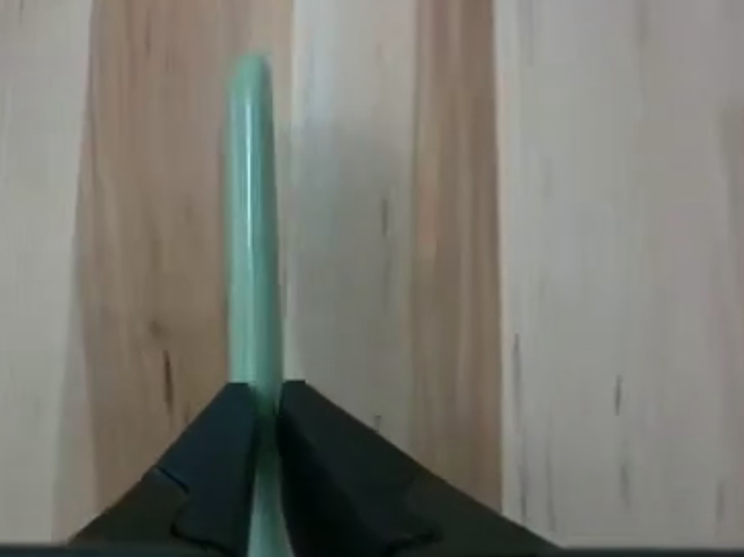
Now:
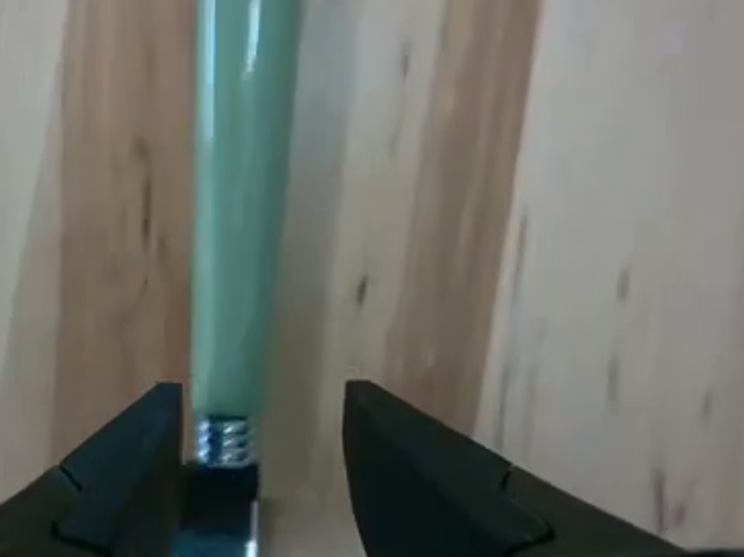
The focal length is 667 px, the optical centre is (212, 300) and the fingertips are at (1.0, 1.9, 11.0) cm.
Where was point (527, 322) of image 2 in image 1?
[535, 437]
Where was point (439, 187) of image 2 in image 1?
[433, 322]
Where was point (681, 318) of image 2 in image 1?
[678, 418]
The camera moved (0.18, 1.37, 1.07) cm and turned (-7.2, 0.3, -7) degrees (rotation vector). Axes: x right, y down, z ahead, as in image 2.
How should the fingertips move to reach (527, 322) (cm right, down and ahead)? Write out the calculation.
Match in image 1: (535, 437)
Lens distortion: small
Corrected for the turn = (535, 437) rotated by (7.2, -0.3, 7) degrees = (510, 388)
Parallax in y = 388 - 322 = 66 px
Pixels from centre = 388 - 300 = 88 px
Depth = (focal length * move down - pixels from centre * move ahead) / parallax = (667 * 1.37 - 88 * 1.07) / 66 = (913.79 - 94.16) / 66 = 819.63 / 66 = 12.4 cm
Right of the camera = (x - centre x) * depth / focal length = (527 - 212) * 12.4 / 667 = 5.9 cm
Down from the camera = (y - centre y) * depth / focal length = (322 - 300) * 12.4 / 667 = 0.4 cm
From the fingertips = (right, down, depth) - fingertips = (5.9, 0.4, 12.4) - (1.0, 1.9, 11.0) = (4.9, -1.5, 1.4) cm
Between the fingers? no
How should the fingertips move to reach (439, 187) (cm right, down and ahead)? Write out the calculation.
Match in image 1: (433, 322)
Lens distortion: small
Corrected for the turn = (433, 322) rotated by (7.2, -0.3, 7) degrees = (430, 265)
Parallax in y = 265 - 187 = 78 px
Pixels from centre = 265 - 300 = -35 px
Depth = (focal length * move down - pixels from centre * move ahead) / parallax = (667 * 1.37 - (-35) * 1.07) / 78 = (913.79 - (-37.45)) / 78 = 951.24 / 78 = 12.2 cm
Right of the camera = (x - centre x) * depth / focal length = (439 - 212) * 12.2 / 667 = 4.2 cm
Down from the camera = (y - centre y) * depth / focal length = (187 - 300) * 12.2 / 667 = -2.1 cm
From the fingertips = (right, down, depth) - fingertips = (4.2, -2.1, 12.2) - (1.0, 1.9, 11.0) = (3.2, -4.0, 1.2) cm
Between the fingers? no
